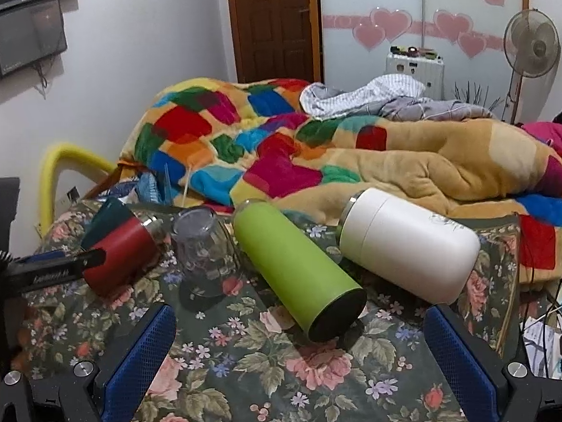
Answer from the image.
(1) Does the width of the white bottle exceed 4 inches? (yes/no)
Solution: No.
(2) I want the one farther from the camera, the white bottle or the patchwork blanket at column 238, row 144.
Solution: patchwork blanket
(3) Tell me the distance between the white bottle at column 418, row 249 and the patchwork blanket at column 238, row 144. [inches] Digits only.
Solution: 27.5
